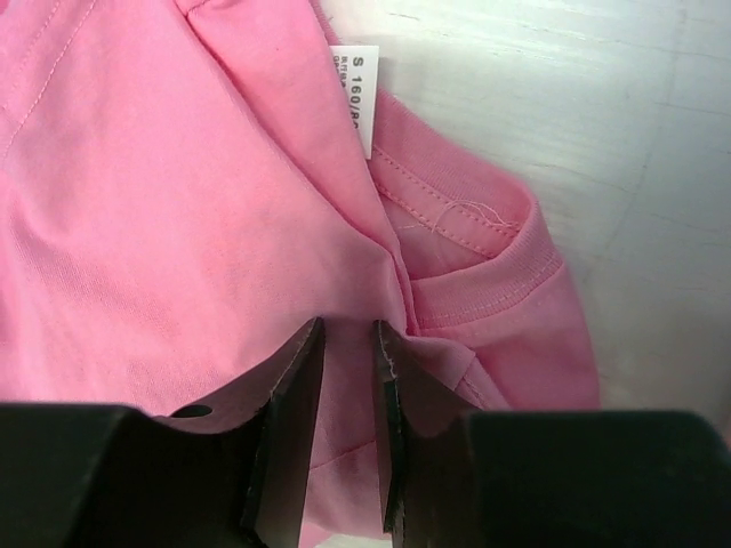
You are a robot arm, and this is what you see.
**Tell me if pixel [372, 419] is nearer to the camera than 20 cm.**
yes

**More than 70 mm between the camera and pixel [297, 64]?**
yes

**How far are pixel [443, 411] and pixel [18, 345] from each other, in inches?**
Around 6.8 in.

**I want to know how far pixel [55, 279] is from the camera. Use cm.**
Somewhere near 16.0 cm.

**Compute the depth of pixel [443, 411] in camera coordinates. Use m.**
Depth: 0.074 m.

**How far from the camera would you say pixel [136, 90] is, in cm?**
The depth is 14.6 cm.

